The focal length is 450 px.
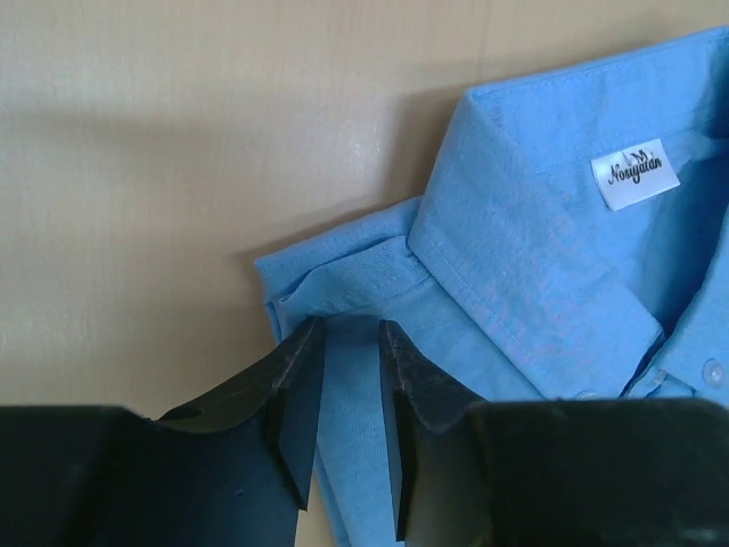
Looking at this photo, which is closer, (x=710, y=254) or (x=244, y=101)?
(x=244, y=101)

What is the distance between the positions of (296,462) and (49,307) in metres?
0.083

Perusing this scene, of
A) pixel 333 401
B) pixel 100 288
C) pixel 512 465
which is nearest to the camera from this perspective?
pixel 512 465

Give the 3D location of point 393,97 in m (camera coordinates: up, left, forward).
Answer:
(0.059, -0.008, 0.145)

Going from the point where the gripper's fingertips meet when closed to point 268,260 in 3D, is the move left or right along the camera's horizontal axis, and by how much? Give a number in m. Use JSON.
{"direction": "left", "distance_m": 0.024}

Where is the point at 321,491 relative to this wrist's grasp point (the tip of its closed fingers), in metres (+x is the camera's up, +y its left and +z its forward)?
(-0.058, 0.010, 0.006)

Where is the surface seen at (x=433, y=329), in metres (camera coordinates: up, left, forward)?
(-0.017, -0.022, 0.151)

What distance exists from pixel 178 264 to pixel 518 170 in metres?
0.108

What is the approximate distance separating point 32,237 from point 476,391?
0.466 feet

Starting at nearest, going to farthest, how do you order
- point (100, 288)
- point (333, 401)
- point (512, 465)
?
point (512, 465)
point (100, 288)
point (333, 401)

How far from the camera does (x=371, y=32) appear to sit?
13.7 cm

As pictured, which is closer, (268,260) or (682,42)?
(268,260)

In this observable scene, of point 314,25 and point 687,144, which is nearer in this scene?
point 314,25

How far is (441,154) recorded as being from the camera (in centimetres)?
13.9

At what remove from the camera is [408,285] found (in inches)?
5.75

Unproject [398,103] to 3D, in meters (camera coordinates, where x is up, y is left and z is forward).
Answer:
(0.058, -0.010, 0.146)

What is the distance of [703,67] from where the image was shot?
16.1cm

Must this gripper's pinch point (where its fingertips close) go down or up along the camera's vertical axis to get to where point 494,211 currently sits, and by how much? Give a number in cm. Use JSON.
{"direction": "up", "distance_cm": 3.8}

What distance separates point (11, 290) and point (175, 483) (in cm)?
10.6

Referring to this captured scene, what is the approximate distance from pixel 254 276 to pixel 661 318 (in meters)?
0.157

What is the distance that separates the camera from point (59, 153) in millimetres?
115

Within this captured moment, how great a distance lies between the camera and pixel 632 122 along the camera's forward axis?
15.8 cm

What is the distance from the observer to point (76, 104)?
0.114 metres

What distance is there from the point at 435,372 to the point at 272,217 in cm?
7.3

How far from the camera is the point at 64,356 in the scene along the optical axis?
0.417 feet

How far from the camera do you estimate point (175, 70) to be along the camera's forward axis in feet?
0.395

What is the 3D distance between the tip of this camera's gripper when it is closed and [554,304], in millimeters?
70
